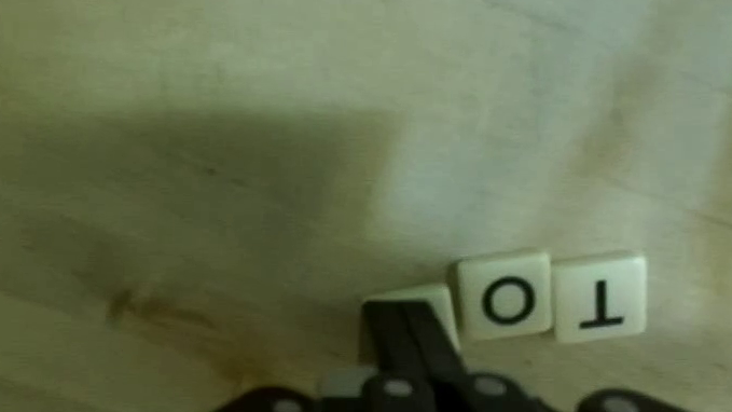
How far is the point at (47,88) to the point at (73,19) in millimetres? 15mm
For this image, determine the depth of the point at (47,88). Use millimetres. 152mm
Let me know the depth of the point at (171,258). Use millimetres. 168mm
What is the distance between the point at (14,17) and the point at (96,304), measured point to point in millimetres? 63mm
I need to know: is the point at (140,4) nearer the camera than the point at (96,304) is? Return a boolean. true
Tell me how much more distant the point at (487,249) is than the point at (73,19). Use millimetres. 25mm
